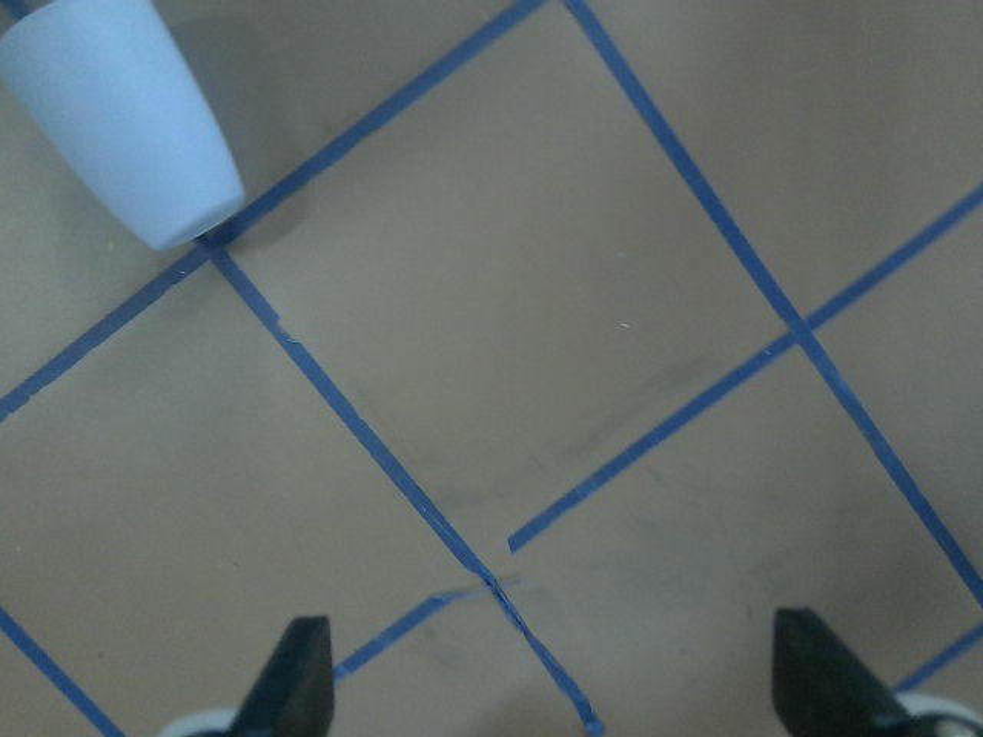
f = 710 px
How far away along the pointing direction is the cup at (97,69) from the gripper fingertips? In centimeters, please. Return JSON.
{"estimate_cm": 17.2}

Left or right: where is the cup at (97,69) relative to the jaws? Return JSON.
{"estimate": "left"}

